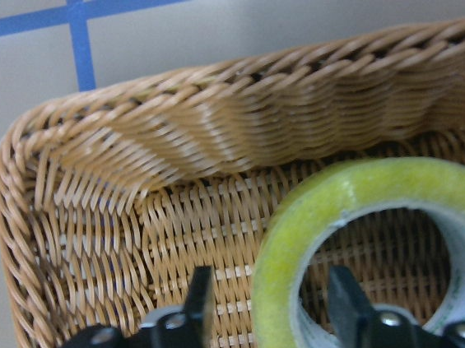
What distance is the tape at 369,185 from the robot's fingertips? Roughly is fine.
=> The tape at 369,185 sits 6 cm from the gripper's fingertips.
